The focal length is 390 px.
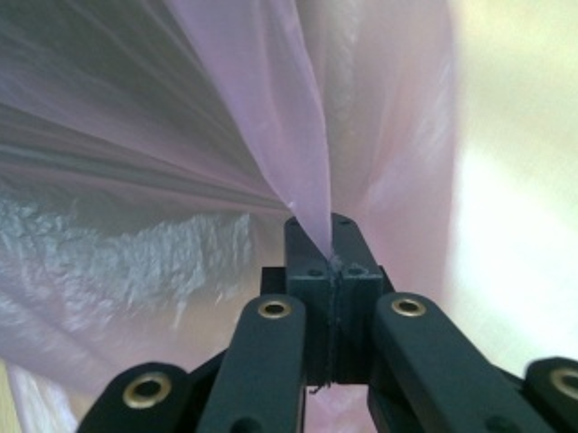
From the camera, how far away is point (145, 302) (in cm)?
18.0

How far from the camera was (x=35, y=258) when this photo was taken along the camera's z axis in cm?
18.8

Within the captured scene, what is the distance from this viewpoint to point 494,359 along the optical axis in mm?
135

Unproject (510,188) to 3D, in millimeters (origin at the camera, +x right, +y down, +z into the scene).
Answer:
(95, -12, 169)

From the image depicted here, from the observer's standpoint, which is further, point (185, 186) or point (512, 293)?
point (185, 186)

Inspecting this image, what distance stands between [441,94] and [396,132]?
0.04 meters

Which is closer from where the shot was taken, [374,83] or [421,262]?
[421,262]

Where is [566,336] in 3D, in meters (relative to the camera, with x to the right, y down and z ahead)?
(0.094, 0.041, 0.133)

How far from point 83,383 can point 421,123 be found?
20.1 cm

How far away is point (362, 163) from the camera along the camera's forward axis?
19.6 cm

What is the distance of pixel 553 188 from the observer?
0.16m

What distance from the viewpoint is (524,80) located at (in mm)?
199

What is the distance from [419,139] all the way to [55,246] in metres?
0.19

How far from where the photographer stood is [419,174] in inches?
7.28

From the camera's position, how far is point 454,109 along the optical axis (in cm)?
20.1

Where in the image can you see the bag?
(309, 193)

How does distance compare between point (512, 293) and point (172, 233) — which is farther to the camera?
point (172, 233)
